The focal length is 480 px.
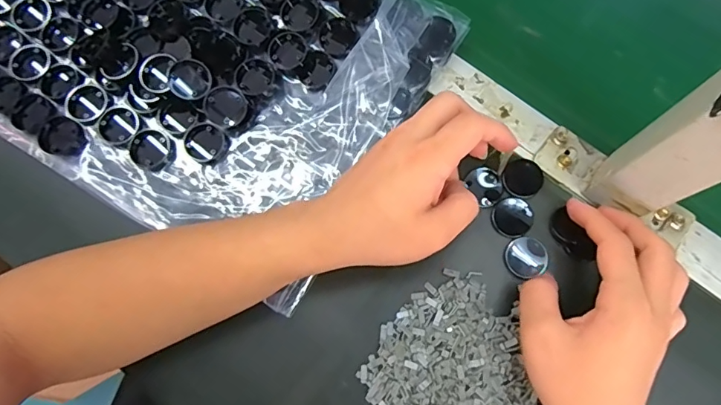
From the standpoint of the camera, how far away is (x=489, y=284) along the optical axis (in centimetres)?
34.3

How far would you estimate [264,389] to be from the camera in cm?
34.7

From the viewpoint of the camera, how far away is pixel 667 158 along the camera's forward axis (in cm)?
25.1

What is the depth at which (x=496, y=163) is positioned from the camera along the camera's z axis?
1.195 ft

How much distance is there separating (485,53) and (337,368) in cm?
27.3

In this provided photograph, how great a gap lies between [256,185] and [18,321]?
0.533 feet

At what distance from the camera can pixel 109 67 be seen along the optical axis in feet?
1.251

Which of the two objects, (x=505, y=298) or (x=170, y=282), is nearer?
(x=170, y=282)

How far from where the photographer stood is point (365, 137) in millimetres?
359

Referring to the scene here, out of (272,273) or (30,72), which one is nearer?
(272,273)

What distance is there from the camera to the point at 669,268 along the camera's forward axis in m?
0.292

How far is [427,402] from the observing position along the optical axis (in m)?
0.324

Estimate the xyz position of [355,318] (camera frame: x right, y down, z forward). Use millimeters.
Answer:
(-3, 85, 351)

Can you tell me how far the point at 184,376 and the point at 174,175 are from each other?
5.81 inches

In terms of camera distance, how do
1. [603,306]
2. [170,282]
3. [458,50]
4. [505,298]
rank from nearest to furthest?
1. [603,306]
2. [170,282]
3. [505,298]
4. [458,50]

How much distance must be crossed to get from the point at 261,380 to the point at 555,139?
285 mm

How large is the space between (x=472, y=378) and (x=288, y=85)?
0.256 m

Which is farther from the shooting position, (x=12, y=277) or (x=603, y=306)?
(x=12, y=277)

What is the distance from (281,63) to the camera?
374mm

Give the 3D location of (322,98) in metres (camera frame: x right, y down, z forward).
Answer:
(-0.028, -0.080, 0.369)

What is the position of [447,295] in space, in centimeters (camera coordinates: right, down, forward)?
(6.3, 6.7, 34.0)

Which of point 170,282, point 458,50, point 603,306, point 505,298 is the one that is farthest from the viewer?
point 458,50

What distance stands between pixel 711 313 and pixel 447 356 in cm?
19.4
